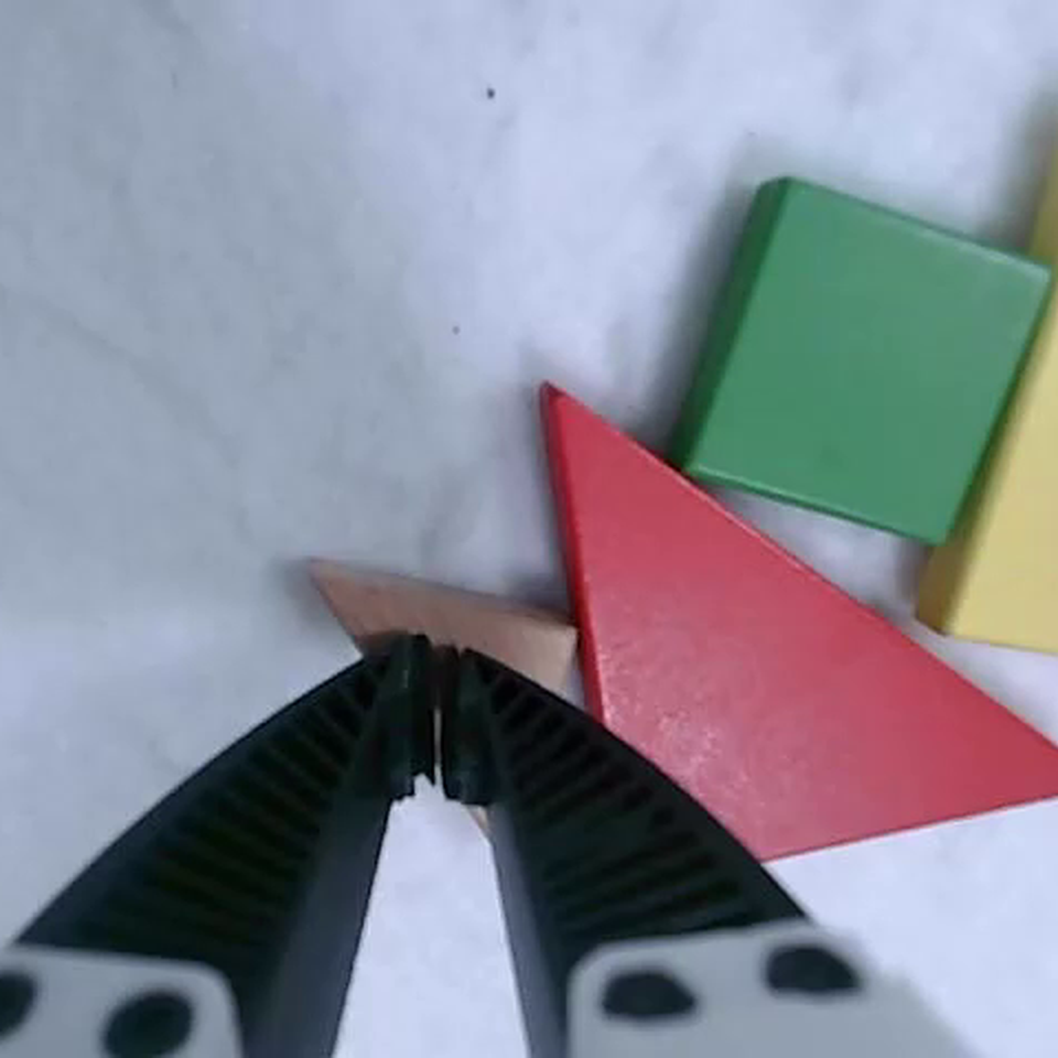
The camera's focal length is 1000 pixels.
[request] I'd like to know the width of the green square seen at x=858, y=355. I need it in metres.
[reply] 0.035 m
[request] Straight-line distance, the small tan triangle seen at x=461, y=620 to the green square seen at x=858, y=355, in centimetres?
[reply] 5.5 cm
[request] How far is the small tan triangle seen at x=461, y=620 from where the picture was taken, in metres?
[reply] 0.123 m
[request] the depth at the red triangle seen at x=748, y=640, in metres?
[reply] 0.125 m
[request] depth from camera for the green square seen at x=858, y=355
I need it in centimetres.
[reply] 11.4 cm
